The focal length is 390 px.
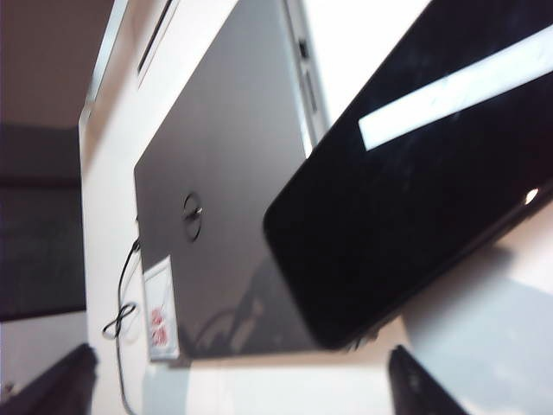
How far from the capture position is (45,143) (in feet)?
10.826

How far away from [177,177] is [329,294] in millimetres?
228

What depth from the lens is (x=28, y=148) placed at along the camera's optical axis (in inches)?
126.71

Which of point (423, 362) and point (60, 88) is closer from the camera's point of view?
point (423, 362)

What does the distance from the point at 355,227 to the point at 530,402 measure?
3.40 inches

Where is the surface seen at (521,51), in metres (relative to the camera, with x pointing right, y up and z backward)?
(0.076, 0.049, -0.125)

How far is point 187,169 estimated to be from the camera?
0.344m

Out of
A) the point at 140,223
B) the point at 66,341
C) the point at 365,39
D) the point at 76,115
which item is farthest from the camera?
the point at 66,341

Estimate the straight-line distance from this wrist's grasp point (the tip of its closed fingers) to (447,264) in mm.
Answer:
83

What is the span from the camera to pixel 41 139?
3279mm

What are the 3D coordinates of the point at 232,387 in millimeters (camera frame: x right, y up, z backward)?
(-40, -145, -315)

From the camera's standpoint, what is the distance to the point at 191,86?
33.5 cm

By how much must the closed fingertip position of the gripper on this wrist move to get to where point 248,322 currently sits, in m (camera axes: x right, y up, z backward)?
(-0.013, -0.039, -0.161)

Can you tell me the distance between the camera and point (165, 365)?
17.67 inches

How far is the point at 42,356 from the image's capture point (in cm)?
246.7

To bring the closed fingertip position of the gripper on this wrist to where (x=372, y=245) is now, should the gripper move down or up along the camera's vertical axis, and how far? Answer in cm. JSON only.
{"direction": "up", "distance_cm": 2.1}

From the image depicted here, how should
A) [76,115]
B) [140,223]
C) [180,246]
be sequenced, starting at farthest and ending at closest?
[76,115], [140,223], [180,246]

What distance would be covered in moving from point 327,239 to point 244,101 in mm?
126

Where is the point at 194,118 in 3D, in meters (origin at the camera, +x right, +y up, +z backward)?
(-0.073, 0.073, -0.330)

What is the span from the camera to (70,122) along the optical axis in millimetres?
863

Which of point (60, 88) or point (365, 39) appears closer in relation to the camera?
point (365, 39)

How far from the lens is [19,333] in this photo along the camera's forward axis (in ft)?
8.178

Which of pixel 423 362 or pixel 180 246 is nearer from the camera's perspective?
pixel 423 362

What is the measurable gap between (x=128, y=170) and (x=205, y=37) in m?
0.300

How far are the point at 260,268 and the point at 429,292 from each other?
10.8 cm

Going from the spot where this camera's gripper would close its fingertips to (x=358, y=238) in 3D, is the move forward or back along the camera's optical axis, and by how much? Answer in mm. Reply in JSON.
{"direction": "forward", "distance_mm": 73}

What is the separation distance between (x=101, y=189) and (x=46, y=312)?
7.843 feet
